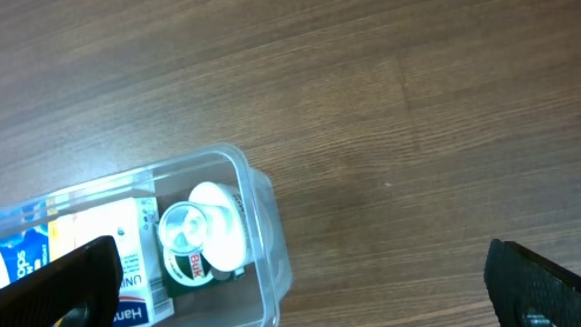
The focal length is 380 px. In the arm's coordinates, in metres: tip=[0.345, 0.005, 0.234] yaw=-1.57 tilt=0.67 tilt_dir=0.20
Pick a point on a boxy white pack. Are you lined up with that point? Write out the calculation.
Boxy white pack: pixel (124, 219)
Going straight down, the gripper lands at: (358, 220)
Offset right in the image ≈ -0.197 m
Offset up in the image ≈ 0.000 m
Image right, in the arm's axes = (cos(yaw), sin(yaw)) = (cos(-1.57), sin(-1.57)) = (0.001, -1.000)
Image up, in the arm's axes = (-sin(yaw), cos(yaw)) = (1.000, 0.001)
Move = offset right × image right + offset up × image up = -0.197 × (0.001, -1.000) + 0.000 × (1.000, 0.001) = (0.000, 0.197) m
New position = tip + move = (0.345, 0.005) + (0.000, 0.197) = (0.345, 0.202) m
Length of the move = √(0.000² + 0.197²) = 0.197 m
Lined up (within 0.02 m)? 0.197 ≥ 0.02, so no
